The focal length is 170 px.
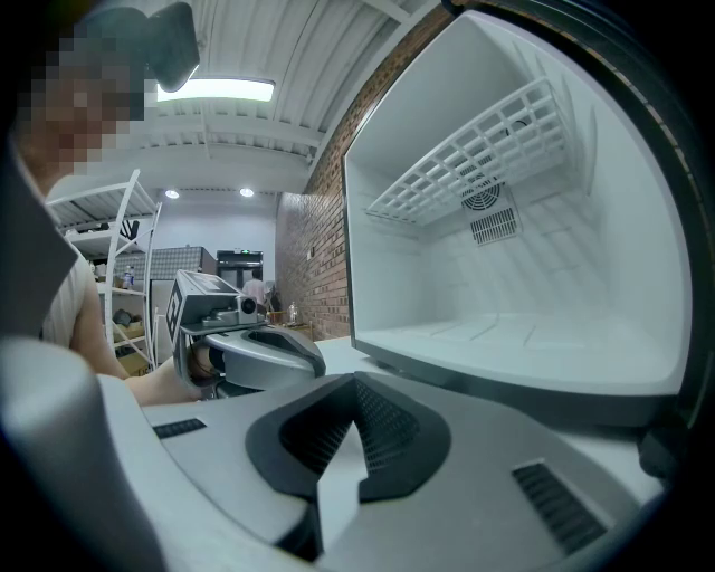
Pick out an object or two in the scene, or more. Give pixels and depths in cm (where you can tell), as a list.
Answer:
- ceiling light (218, 91)
- open fridge (559, 269)
- brick wall (318, 258): 158.0 cm
- wire shelf (469, 158)

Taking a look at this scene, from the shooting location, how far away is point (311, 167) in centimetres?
181.9

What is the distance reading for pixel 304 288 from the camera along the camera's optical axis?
82.44 inches

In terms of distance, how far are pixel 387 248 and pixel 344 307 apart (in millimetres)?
822

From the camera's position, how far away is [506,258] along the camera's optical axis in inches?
9.33

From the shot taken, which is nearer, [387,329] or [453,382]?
[453,382]

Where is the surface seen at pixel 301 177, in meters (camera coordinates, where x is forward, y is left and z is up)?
(1.923, 0.704, 1.448)

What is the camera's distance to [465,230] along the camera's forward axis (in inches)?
11.95

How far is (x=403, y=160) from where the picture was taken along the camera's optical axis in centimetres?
32.7

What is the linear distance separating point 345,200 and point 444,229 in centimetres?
22.9

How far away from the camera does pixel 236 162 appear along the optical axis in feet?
5.046

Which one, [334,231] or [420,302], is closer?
[420,302]

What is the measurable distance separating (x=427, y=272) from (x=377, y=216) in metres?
0.176

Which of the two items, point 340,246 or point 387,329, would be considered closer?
point 387,329

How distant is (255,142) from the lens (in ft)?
5.027

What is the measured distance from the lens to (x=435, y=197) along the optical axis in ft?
0.898

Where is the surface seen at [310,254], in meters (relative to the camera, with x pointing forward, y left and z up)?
(1.834, 0.503, 0.377)

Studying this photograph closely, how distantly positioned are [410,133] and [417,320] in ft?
1.283
